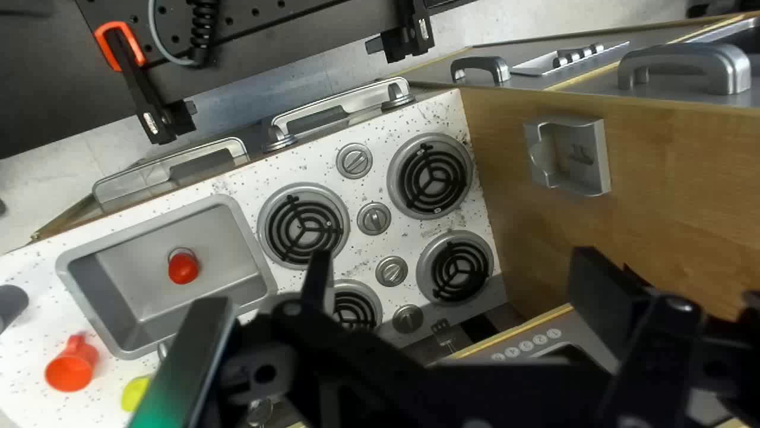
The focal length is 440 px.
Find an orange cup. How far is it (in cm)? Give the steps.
Location: (69, 367)
Endpoints: (59, 354), (90, 379)
Size in pixels = sqrt((90 - 59)^2 + (379 - 354)^2) = 40 px
Real size ≈ 5.1 cm
Depth = focal length * real size / size in pixels = 440 * 5.1 / 40 = 56.1 cm
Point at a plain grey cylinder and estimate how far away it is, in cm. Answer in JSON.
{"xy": [19, 301], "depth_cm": 56.0}
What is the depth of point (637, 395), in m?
0.07
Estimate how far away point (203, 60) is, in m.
0.46
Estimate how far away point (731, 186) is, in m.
0.31
